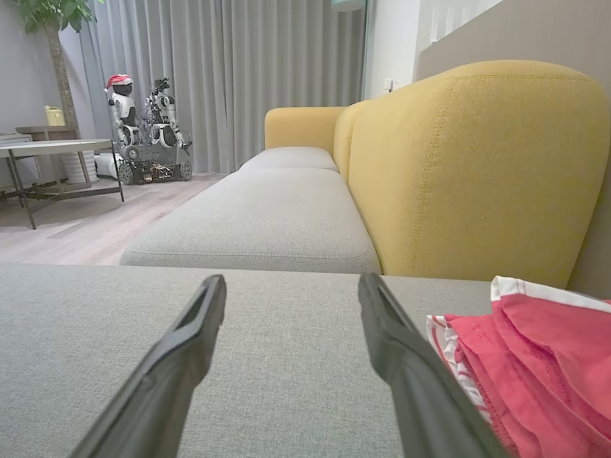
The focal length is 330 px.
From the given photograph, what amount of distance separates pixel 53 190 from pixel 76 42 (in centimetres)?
180.0

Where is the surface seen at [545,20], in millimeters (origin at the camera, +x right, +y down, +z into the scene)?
(510, -445, 744)

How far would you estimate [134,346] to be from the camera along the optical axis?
0.973 ft

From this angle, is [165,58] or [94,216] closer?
[94,216]

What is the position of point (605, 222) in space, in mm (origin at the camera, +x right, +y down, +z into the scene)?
(487, -11, 548)

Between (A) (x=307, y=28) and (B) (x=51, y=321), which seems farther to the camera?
(A) (x=307, y=28)

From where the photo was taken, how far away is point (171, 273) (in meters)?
0.472

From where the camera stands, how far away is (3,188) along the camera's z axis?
2193 millimetres

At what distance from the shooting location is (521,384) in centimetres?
18.7

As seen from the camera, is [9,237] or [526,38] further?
[9,237]

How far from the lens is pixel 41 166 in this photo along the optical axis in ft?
9.133

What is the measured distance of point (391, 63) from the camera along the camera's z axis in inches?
89.19

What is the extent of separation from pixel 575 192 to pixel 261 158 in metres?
1.836

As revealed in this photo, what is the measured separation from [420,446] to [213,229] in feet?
2.284

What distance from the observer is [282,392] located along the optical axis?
9.77 inches

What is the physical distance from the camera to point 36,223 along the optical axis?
196.4 cm

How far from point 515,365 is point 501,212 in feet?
1.345

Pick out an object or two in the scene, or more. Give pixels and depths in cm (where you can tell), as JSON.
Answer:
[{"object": "garment", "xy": [581, 378]}, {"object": "low table", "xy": [39, 151], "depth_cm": 184.1}]
